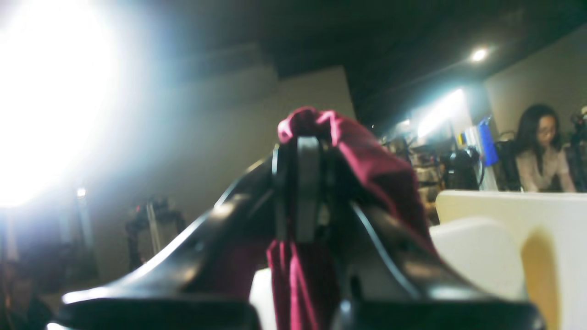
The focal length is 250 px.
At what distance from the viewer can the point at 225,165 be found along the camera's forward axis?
2.464 meters

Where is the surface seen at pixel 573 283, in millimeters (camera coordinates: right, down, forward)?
(544, 230, 479)

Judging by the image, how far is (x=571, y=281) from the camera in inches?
18.98

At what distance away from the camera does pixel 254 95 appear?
2573 mm

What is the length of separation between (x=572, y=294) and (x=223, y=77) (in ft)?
8.903

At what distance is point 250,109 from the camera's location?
2.553m

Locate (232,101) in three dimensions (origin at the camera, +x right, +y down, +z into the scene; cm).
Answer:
(-66.9, -67.3, 253.4)

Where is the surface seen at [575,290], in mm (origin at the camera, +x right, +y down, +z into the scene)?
(545, 243, 476)

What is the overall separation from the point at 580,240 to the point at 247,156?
2.303 metres

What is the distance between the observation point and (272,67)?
8.649 feet

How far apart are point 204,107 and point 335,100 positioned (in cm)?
135.6

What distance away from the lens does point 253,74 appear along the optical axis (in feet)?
8.521

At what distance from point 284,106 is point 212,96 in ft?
2.375

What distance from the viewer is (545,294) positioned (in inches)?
20.81

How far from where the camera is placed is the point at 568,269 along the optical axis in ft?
1.593

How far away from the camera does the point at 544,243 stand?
52.9 cm

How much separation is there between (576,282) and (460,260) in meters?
0.238
